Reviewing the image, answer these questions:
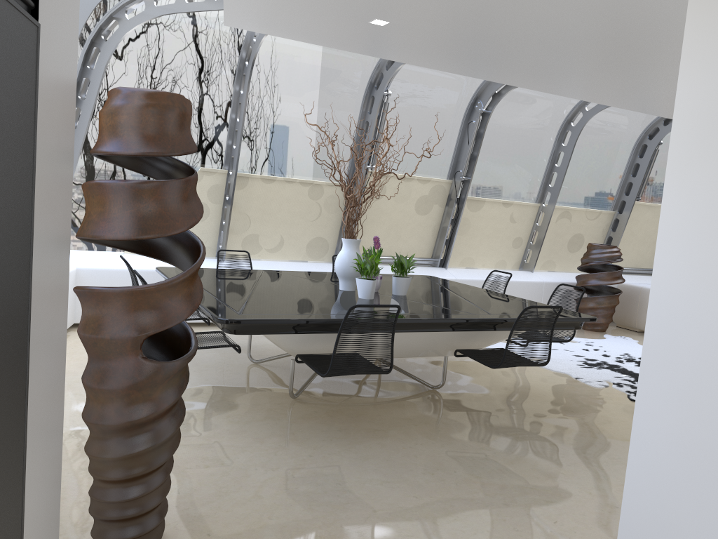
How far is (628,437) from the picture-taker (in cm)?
442

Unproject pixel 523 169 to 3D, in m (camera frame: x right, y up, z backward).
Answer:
(2.31, 1.41, -8.75)

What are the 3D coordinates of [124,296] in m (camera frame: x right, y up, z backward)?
(-0.85, -0.10, -2.25)

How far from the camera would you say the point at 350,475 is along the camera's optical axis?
341cm

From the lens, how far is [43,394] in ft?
5.45

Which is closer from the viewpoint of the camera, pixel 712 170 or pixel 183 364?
pixel 712 170

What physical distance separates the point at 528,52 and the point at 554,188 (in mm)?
3812

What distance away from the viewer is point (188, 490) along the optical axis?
308 cm

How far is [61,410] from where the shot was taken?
1.87 meters

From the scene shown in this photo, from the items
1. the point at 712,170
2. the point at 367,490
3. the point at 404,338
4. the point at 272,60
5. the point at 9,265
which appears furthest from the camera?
the point at 272,60

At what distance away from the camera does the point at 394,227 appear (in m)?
8.20

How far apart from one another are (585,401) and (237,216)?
14.0 feet

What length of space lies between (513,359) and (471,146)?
4022 mm

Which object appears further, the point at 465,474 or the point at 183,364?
the point at 465,474

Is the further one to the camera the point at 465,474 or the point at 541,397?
the point at 541,397

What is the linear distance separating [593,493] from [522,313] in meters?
1.18

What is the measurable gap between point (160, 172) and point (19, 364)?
139 centimetres

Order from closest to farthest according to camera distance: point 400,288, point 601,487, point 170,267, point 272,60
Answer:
point 601,487, point 400,288, point 170,267, point 272,60

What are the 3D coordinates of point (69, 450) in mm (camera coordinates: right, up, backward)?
(-1591, -995, -3413)

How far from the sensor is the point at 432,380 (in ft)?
18.1

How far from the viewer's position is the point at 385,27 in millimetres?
4957

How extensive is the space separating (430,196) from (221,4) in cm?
383

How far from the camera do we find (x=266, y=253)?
24.9 ft
